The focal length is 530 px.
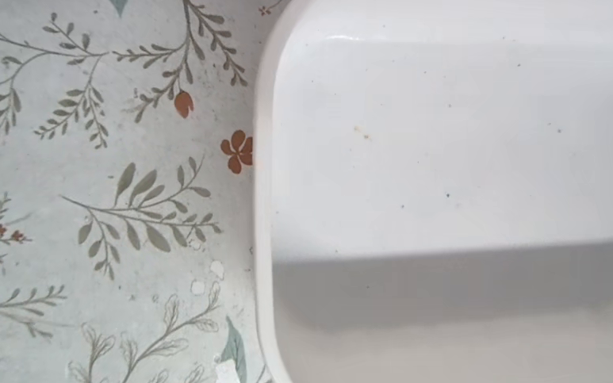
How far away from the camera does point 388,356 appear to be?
0.819 feet

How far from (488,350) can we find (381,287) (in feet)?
0.20

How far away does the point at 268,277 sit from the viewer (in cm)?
17.8

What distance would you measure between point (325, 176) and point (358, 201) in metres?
0.02

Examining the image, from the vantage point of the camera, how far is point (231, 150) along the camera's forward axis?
0.765 feet

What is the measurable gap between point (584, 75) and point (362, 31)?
113 mm

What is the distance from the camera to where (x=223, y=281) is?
0.778 ft

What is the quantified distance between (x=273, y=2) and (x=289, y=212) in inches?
3.35

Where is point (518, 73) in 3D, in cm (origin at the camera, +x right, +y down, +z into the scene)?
(9.7, -5.1, 25.2)

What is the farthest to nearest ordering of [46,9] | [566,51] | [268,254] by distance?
[566,51]
[46,9]
[268,254]

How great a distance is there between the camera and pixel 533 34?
0.815 ft

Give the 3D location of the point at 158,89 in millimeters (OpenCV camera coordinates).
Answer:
(-63, -40, 223)

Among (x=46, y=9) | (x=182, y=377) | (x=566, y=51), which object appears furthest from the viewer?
(x=566, y=51)

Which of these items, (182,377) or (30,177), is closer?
(30,177)

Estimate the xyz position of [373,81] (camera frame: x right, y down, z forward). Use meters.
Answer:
(0.029, -0.046, 0.238)

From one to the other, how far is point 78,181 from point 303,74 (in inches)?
4.07

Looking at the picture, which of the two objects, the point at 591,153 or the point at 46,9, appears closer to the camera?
the point at 46,9

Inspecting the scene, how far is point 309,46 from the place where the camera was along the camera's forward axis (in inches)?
9.12

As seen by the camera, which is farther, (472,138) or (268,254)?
(472,138)

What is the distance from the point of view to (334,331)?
0.808ft

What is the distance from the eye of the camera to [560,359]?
253 millimetres

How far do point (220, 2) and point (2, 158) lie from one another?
106 mm

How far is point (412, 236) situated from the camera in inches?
9.84
